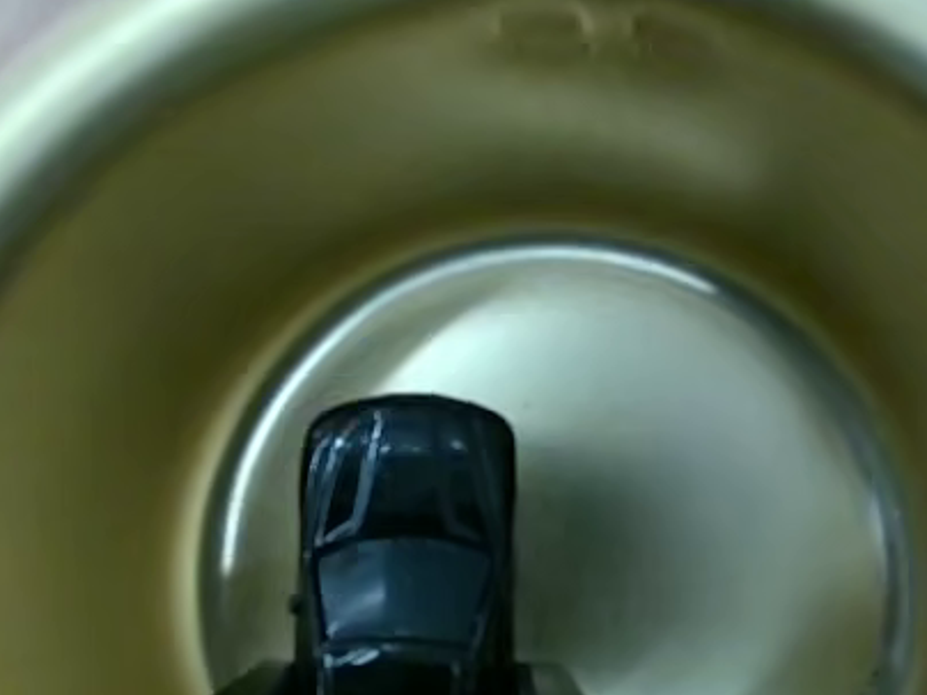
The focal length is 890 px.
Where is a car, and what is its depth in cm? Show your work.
Location: (404, 629)
Endpoints: (300, 678), (513, 676)
Apparent size = √((513 - 300)² + (678 - 676)²) = 213 px
Real size ≈ 2.5 cm
Depth = focal length · real size / apparent size = 890 · 2.5 / 213 = 10.4 cm
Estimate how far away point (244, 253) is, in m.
0.13
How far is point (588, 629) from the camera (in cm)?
15.1
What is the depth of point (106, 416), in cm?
13.1
